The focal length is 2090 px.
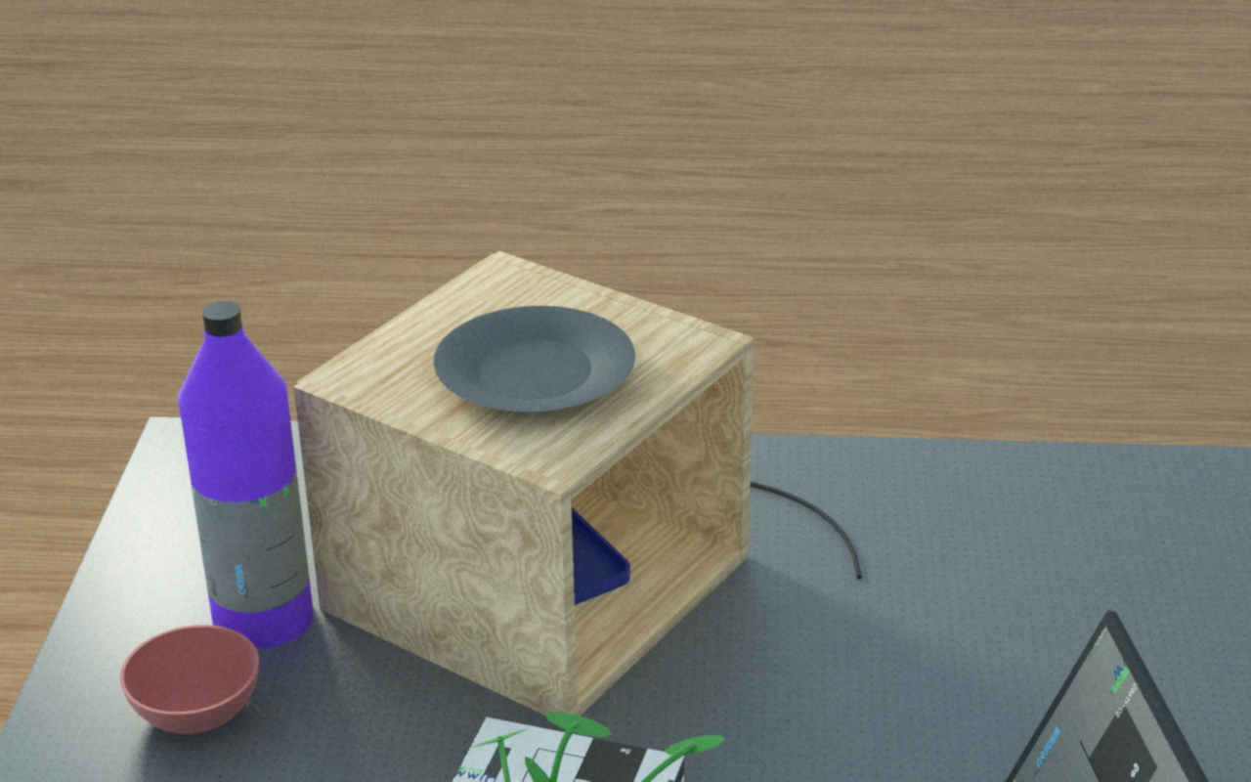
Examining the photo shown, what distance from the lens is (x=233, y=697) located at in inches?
65.79

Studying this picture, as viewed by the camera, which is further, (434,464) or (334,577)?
(334,577)

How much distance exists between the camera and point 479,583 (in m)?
1.69

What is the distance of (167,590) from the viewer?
6.111ft

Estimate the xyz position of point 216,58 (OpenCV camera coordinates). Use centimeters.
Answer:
(-98.3, -80.0, 502.8)

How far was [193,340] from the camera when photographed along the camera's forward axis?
3926 millimetres

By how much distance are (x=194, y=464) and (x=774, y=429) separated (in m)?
2.04

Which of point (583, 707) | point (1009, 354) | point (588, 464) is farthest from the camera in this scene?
point (1009, 354)

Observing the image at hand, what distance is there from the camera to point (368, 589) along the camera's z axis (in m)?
1.78

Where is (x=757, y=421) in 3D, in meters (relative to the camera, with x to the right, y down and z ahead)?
(0.232, 0.054, 3.669)

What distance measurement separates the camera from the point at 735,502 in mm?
1853

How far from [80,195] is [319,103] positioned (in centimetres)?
63.4

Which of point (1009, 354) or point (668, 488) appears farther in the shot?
point (1009, 354)

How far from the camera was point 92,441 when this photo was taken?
364.5 centimetres

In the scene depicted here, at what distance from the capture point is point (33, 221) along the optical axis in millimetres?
4336

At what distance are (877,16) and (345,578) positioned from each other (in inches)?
144.56

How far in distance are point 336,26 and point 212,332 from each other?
3.65 m
